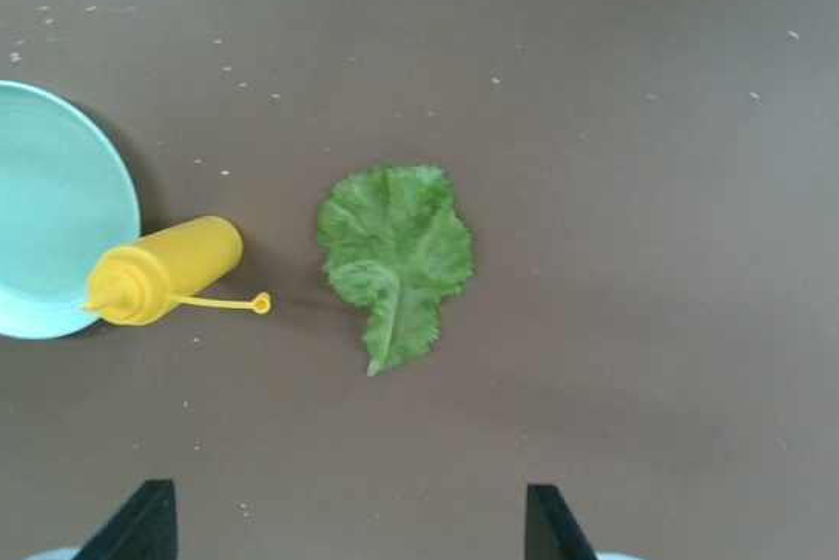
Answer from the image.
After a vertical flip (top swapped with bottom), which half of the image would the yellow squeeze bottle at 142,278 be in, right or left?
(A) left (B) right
(A)
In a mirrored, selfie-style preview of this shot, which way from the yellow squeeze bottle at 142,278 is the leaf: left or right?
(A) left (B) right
(A)
